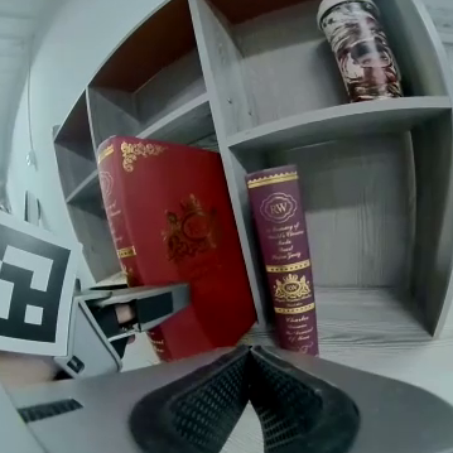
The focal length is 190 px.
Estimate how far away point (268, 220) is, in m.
0.155
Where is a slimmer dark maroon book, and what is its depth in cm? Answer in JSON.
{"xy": [283, 256], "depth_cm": 16.3}
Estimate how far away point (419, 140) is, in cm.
19.1
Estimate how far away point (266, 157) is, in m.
0.304
